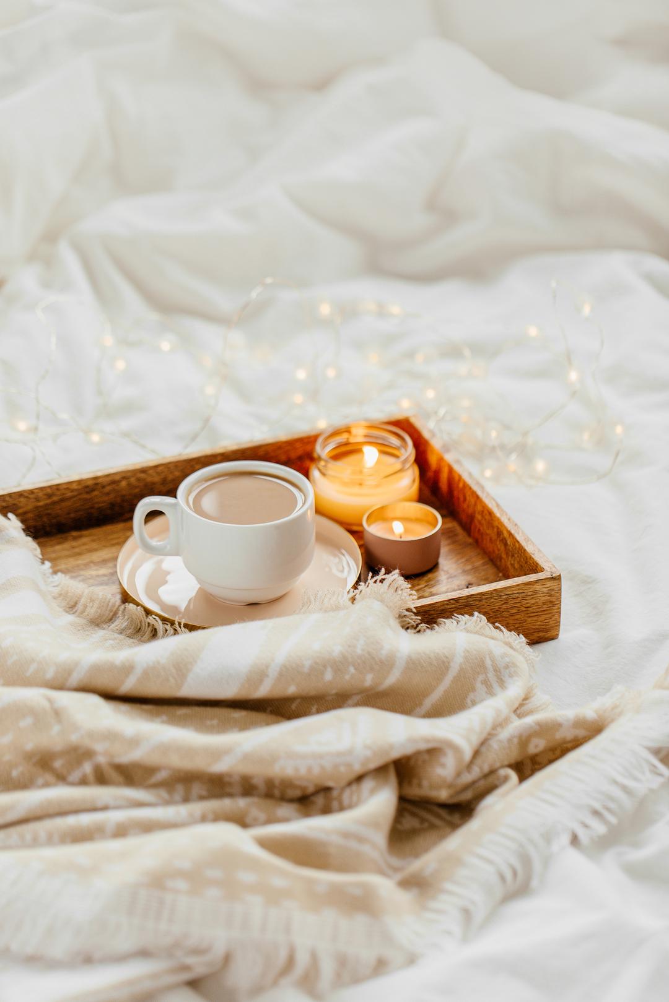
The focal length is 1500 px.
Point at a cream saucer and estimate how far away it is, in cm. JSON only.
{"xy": [210, 611], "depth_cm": 94.1}
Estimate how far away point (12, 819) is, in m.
0.793
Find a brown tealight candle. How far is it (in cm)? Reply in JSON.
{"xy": [402, 536], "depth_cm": 101.1}
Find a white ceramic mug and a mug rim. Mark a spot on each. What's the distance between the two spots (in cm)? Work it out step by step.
White ceramic mug: at (233, 544), depth ≈ 90.7 cm
Mug rim: at (249, 468), depth ≈ 97.4 cm
Offset in the image plane ≈ 4.8 cm
Depth offset = 97.4 − 90.7 = 6.7 cm
Straight-line distance = √(offset in the image plane² + depth offset²) = √(4.8² + 6.7²) = 8.2 cm
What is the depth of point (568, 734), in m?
0.848
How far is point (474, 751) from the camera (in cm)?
83.2
